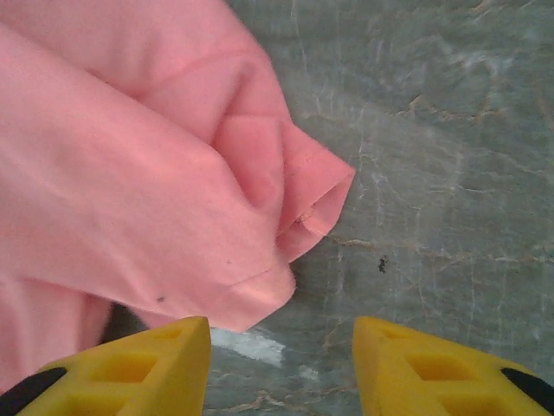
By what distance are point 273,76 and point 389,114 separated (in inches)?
2.21

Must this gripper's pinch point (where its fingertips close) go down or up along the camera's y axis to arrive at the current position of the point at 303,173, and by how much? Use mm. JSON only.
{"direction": "up", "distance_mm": 49}

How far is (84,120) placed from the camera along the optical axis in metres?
0.117

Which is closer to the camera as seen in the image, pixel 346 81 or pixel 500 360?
pixel 500 360

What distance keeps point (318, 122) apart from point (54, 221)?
0.117 metres

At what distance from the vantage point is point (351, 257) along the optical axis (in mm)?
163

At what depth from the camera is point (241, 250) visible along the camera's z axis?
13.9 centimetres

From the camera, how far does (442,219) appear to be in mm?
159

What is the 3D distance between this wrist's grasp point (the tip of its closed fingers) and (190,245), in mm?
64

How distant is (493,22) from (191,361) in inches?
7.11

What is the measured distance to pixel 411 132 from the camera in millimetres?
157

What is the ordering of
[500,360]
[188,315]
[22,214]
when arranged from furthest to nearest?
[188,315] → [22,214] → [500,360]

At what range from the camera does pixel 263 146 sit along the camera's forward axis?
5.72 inches

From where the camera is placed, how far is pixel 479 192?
15.7 centimetres

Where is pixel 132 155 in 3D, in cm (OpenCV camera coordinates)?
(-5.5, -1.9, 12.6)

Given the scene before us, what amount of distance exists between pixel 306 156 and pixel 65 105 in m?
0.093

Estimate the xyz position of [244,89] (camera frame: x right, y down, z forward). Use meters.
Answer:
(-0.016, -0.050, 0.146)

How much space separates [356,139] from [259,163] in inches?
1.92

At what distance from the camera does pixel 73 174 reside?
12.2cm

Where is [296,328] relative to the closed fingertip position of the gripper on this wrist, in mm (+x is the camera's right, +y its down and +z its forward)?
(8, 26, 74)

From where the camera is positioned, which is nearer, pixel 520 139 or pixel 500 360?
pixel 500 360

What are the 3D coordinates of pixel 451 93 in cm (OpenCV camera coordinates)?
(7.8, -5.1, 15.4)

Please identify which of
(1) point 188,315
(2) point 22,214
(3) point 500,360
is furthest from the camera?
(1) point 188,315

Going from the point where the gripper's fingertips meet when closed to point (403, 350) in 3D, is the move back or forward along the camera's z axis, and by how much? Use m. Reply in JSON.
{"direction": "back", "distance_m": 0.022}

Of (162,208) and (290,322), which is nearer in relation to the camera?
(162,208)

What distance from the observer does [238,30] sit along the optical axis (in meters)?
0.144

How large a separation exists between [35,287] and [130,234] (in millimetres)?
41
